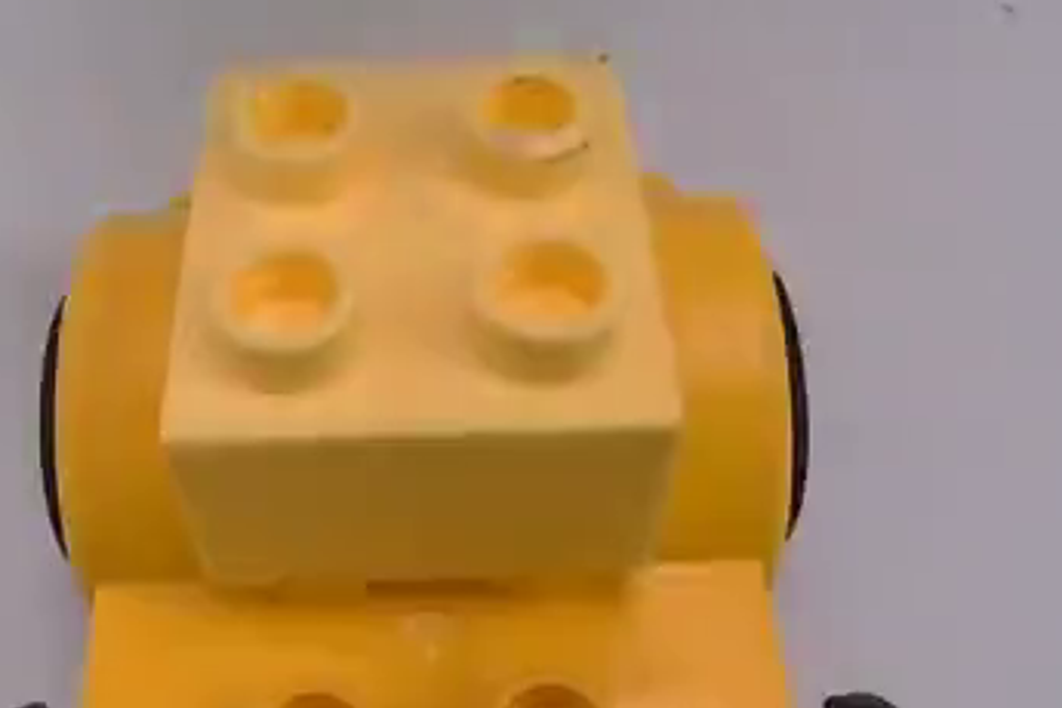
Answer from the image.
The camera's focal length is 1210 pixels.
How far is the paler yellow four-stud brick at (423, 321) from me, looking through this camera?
Estimated at 7.8 centimetres.
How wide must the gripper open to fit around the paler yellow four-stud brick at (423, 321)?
Best guess: 3.2 centimetres.
